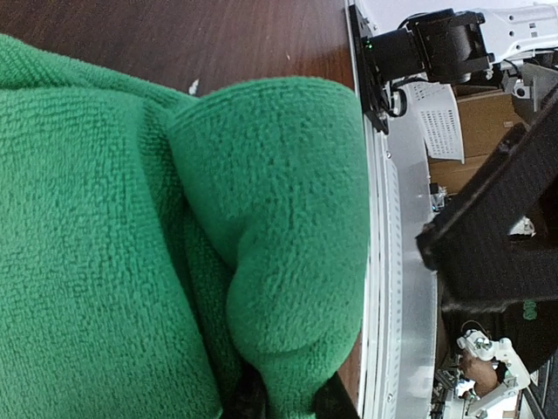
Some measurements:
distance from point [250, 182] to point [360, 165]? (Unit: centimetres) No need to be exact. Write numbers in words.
Three centimetres.
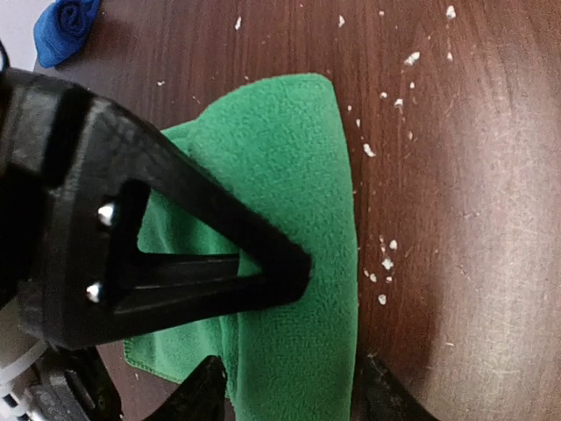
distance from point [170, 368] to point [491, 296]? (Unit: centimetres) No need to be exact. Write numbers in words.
Seventeen centimetres.
